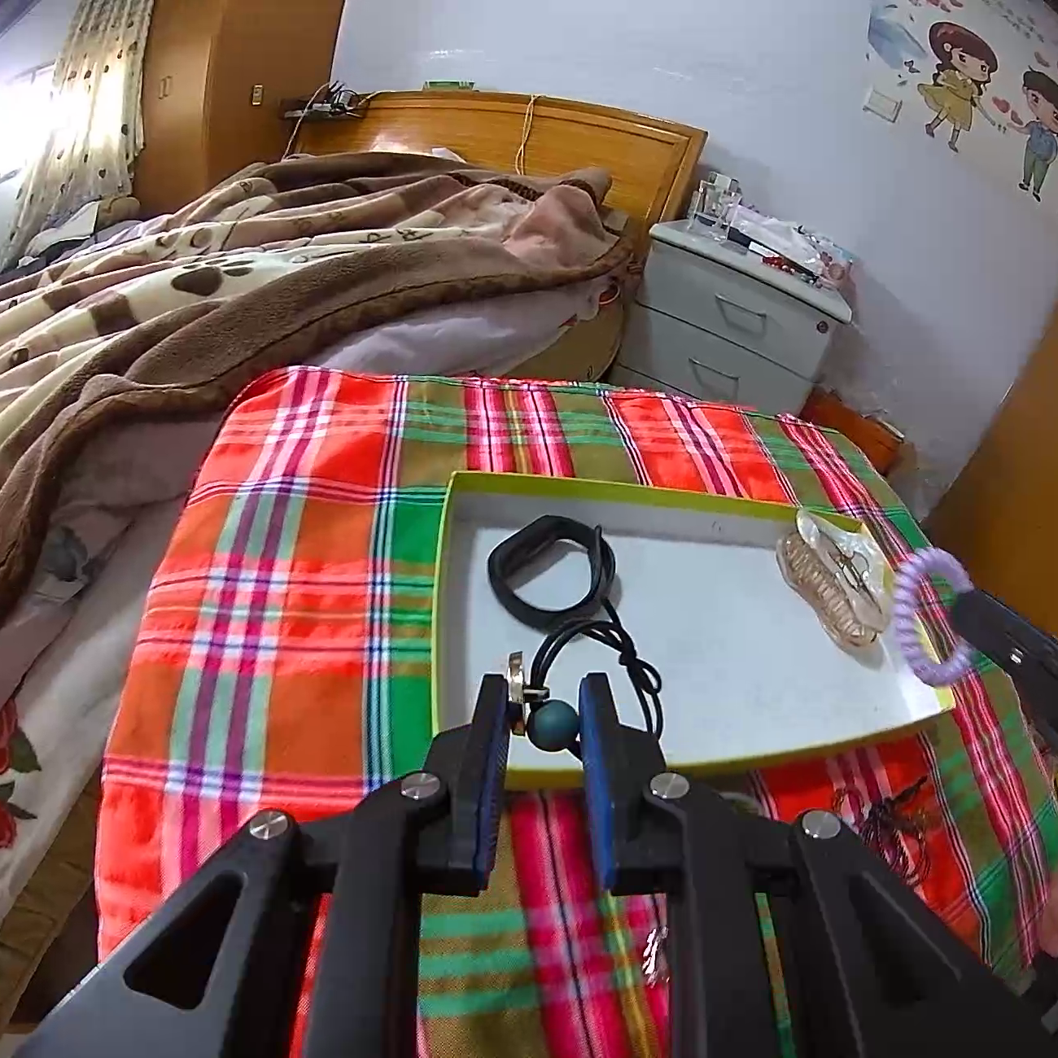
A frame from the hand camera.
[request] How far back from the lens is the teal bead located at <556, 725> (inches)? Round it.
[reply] Around 5 inches.
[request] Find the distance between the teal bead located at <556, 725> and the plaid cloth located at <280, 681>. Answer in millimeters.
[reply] Somewhere around 131 millimeters.
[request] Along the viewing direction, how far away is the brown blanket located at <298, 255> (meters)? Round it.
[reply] Maybe 0.59 meters.
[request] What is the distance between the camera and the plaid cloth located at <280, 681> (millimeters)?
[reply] Close to 184 millimeters.
